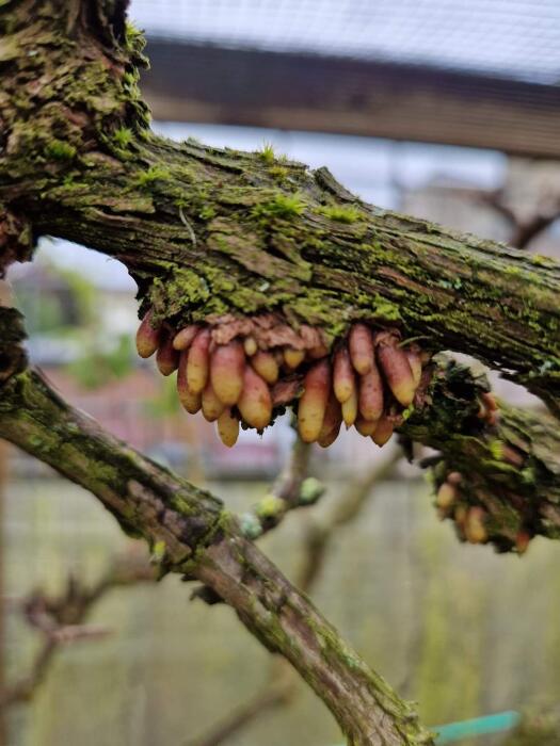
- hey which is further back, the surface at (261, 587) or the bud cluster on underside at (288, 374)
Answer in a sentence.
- For the surface at (261, 587) versus the bud cluster on underside at (288, 374), the deeper object is the surface at (261, 587).
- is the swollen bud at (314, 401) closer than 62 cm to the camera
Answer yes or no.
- yes
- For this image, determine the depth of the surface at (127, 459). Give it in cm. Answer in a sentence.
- The camera sees the surface at (127, 459) at a depth of 35.2 cm.
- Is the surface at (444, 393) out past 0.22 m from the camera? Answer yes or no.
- yes
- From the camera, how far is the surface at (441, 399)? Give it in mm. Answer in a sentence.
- Seen from the camera, the surface at (441, 399) lies at a depth of 340 mm.
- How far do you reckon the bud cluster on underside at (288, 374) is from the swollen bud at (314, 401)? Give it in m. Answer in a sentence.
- The segment joining the bud cluster on underside at (288, 374) and the swollen bud at (314, 401) has a length of 0.010 m.
